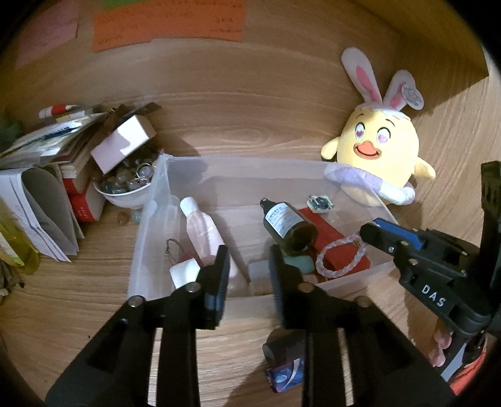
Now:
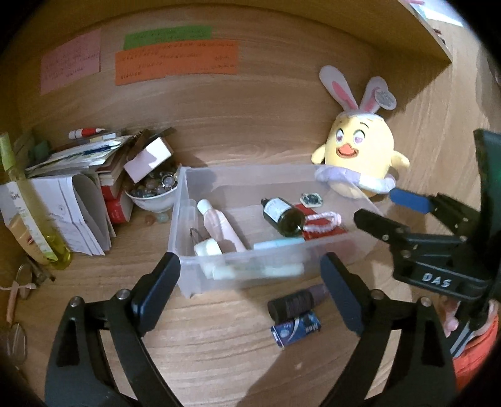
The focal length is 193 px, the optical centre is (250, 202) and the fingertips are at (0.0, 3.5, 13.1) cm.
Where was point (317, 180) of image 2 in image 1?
[327, 179]
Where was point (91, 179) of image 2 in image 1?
[51, 172]
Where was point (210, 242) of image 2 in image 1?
[191, 265]
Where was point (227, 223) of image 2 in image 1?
[215, 232]
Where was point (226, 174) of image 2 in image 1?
[218, 164]
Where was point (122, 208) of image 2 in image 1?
[89, 205]
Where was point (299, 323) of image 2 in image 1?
[298, 368]
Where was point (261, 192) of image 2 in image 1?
[261, 189]
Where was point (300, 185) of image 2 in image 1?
[306, 182]
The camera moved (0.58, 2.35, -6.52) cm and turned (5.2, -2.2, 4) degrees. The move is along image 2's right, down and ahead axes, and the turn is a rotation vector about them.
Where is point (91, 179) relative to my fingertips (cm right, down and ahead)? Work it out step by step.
Same point in image 1: (51, 172)
Lens distortion: too large to triangulate
Estimated depth ≈ 19.1 cm
Right of the camera ≈ -21.2 cm
Down from the camera ≈ -3.1 cm
Offset = (right, down, depth) − fingertips = (-21.2, -3.1, 19.1) − (0.0, 3.5, 13.1) = (-21.2, -6.6, 6.0) cm
Would the fingertips close on that exact spot? no
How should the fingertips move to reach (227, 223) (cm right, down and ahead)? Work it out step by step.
Same point in image 1: (215, 232)
Lens distortion: small
Corrected for the turn = (215, 232) rotated by (-5.2, 2.2, -4) degrees = (225, 252)
Shift in y = 252 − 223 = 29 px
Pixels from centre = 252 − 202 = 50 px
Depth = (focal length × move down − pixels from centre × move ahead) ÷ shift = (193 × 2.35 − 50 × (-6.52)) ÷ 29 = (453.55 − (-326)) ÷ 29 = 779.55 ÷ 29 = 26.9 cm
Right of the camera = (x − centre x) × depth ÷ focal length = (227 − 250) × 26.9 ÷ 193 = -3.2 cm
Down from the camera = (y − centre y) × depth ÷ focal length = (223 − 202) × 26.9 ÷ 193 = 2.9 cm
Offset = (right, down, depth) − fingertips = (-3.2, 2.9, 26.9) − (0.0, 3.5, 13.1) = (-3.2, -0.6, 13.8) cm
Would the fingertips close on that exact spot? no
